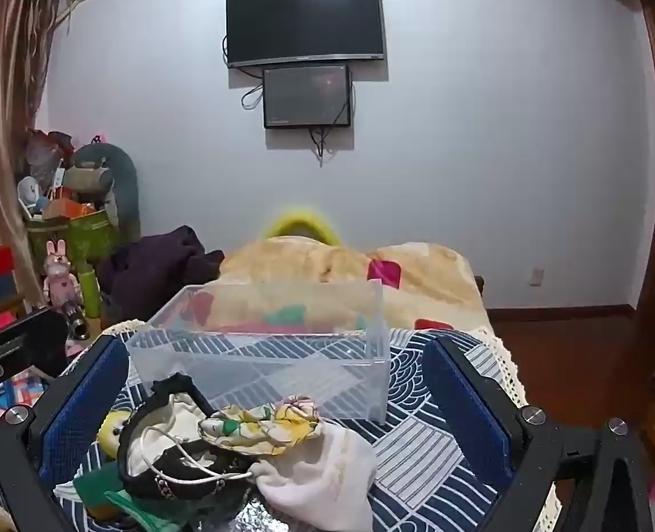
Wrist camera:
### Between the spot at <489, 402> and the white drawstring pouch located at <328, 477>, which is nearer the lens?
the spot at <489, 402>

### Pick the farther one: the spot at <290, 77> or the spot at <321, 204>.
the spot at <321, 204>

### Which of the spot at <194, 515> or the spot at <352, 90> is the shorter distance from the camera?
the spot at <194, 515>

